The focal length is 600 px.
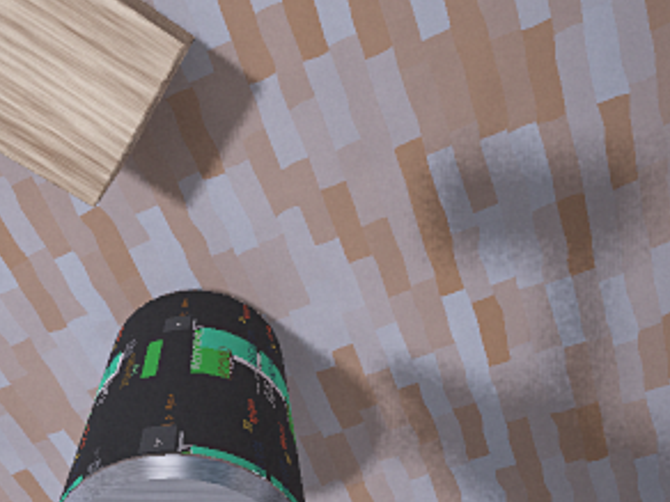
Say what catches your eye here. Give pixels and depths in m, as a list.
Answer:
- can (187, 471): 0.143 m

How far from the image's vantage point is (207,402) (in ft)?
0.55

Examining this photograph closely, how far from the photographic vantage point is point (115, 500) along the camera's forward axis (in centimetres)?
14.1

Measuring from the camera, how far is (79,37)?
151 millimetres

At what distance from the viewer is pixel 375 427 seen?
0.920 ft

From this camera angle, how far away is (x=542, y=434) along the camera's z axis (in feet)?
0.97

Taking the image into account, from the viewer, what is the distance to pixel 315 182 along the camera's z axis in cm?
23.4

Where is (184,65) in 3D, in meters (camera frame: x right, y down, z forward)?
(-0.054, -0.065, 0.211)

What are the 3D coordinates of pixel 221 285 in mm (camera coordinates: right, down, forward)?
(-48, 14, 243)

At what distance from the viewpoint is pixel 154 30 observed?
6.06 inches

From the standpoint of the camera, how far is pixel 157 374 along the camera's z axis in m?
0.18
